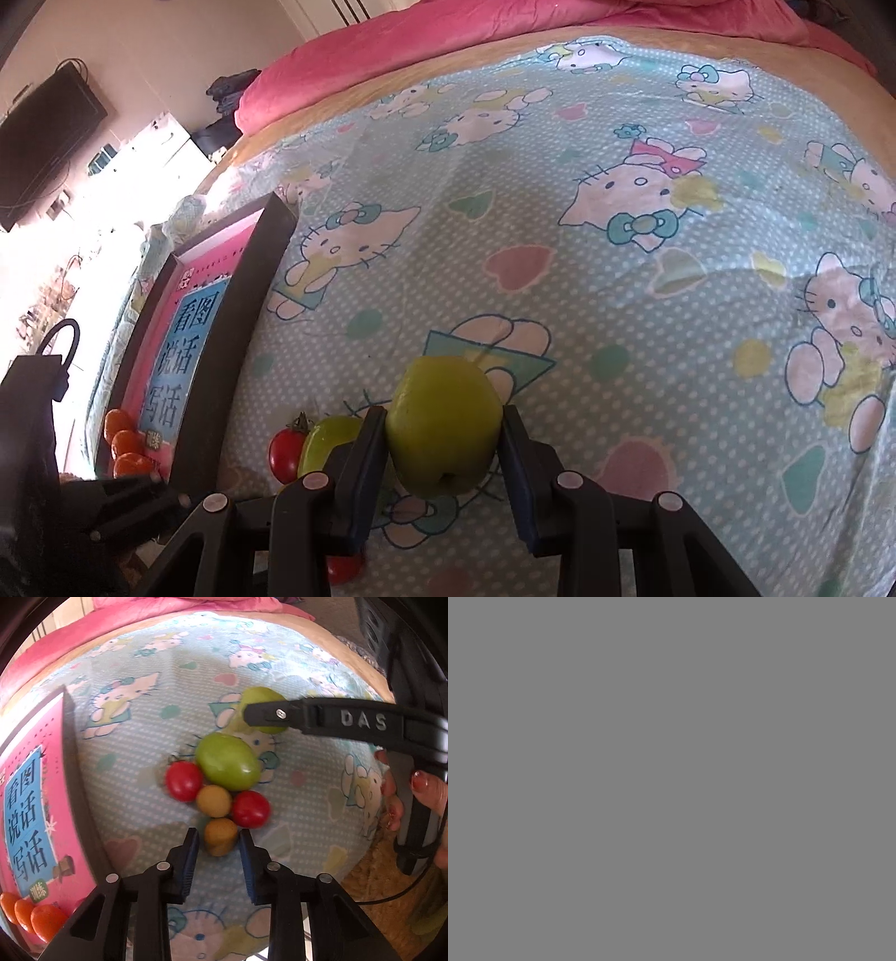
Comparing the surface at [199, 881] and the surface at [302, 802], the smaller distance from the camera belongs to the surface at [199, 881].
Between the surface at [246, 912] and the surface at [360, 848], the object deeper in the scene is the surface at [360, 848].
The camera is separated from the big green fruit seen at [228, 762] by 12.1cm.
From the surface at [191, 729] to the big green fruit seen at [228, 762] it is 6.2cm.
